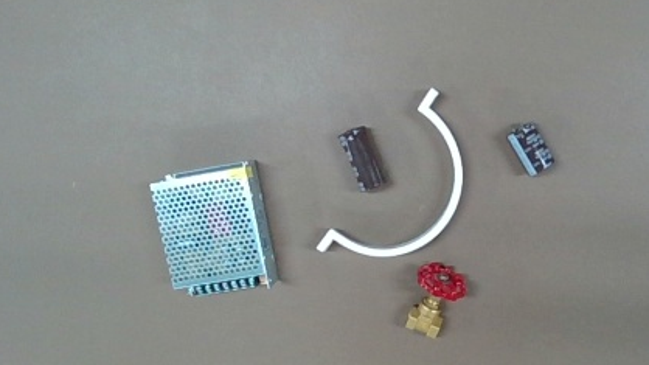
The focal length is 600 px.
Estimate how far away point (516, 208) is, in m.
0.618
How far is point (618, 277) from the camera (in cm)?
62.3
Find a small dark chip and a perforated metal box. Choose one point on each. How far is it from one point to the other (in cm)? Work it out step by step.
Small dark chip: at (356, 142), depth ≈ 59.3 cm
Perforated metal box: at (208, 210), depth ≈ 59.3 cm
Gap across the image ≈ 16.1 cm
Depth gap = 59.3 - 59.3 = 0.0 cm
Total distance = √(gap across the image² + depth gap²) = √(16.1² + 0.0²) = 16.1 cm
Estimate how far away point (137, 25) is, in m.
0.610
